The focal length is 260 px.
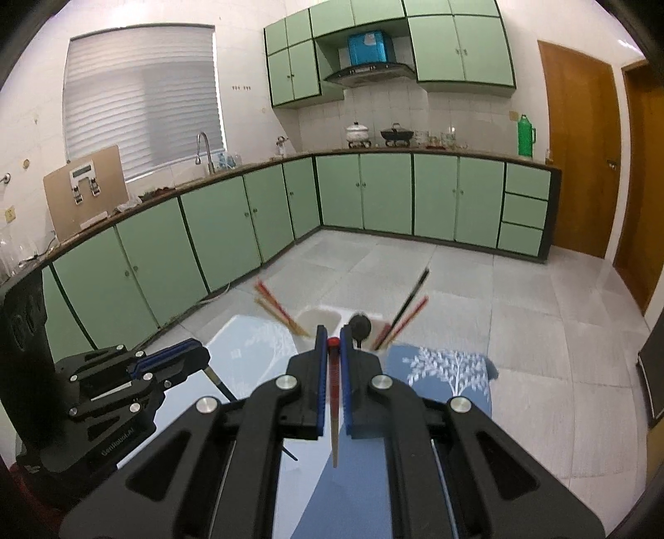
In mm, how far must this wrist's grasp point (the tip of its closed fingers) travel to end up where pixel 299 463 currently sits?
289

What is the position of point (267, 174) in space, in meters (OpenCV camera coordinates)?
(-0.492, -0.723, 1.774)

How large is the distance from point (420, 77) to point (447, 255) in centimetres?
142.4

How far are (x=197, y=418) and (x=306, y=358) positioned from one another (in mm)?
50

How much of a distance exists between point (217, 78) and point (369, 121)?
61.72 inches

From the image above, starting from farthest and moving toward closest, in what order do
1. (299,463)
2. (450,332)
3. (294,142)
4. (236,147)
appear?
(294,142)
(236,147)
(450,332)
(299,463)

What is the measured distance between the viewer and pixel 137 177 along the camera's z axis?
1.370 m

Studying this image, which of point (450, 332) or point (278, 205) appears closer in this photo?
point (450, 332)

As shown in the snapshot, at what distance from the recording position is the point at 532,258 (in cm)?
155.5

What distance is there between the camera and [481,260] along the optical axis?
1.696 metres

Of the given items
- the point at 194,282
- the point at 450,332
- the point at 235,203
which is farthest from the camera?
the point at 235,203

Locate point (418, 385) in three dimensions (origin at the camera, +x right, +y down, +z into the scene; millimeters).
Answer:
(144, 194, 382)

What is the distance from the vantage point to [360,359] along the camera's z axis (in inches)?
3.81

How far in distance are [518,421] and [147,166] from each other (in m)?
2.615

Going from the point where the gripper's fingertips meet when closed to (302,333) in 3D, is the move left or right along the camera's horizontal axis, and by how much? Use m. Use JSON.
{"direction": "left", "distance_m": 0.045}

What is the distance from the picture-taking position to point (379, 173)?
1.966 meters

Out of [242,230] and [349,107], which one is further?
[349,107]

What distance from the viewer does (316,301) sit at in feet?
4.926

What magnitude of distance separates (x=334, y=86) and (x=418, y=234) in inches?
66.43

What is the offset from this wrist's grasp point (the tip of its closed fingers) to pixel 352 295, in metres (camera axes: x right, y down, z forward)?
(0.114, 0.110, 1.392)

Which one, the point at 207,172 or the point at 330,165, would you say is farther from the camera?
the point at 330,165

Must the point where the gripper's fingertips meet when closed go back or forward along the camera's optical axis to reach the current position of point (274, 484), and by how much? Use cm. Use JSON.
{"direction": "back", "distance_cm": 8.3}

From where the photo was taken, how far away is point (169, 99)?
1.357 m

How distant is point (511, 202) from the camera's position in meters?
1.483

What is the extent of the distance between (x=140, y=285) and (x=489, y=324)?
191.2 cm

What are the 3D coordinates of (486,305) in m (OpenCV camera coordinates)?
(0.877, 0.198, 1.265)

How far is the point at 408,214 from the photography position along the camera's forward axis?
6.606 ft
